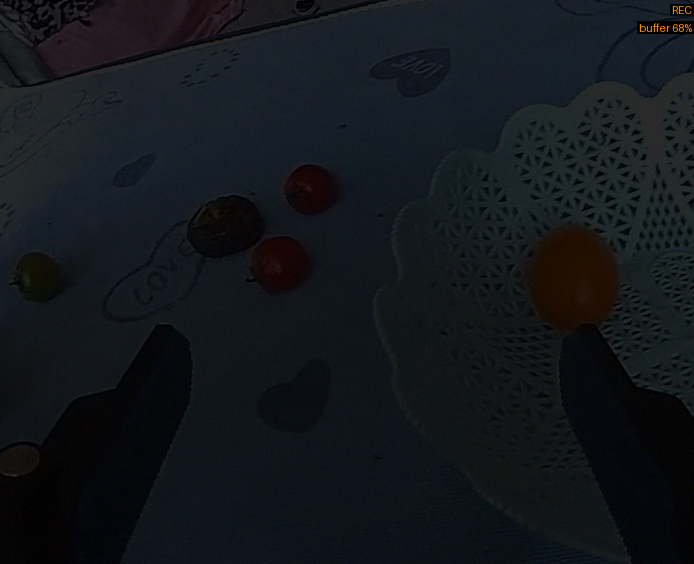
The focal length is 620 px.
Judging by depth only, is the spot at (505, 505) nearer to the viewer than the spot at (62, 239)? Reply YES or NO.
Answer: YES
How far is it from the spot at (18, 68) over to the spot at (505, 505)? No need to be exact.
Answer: About 121 cm
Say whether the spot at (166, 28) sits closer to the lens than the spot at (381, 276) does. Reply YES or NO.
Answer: NO
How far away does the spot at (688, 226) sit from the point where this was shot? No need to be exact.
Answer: About 24 cm
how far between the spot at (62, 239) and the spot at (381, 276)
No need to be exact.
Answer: About 23 cm
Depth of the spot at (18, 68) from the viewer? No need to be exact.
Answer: About 104 cm
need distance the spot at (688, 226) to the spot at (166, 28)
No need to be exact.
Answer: About 150 cm
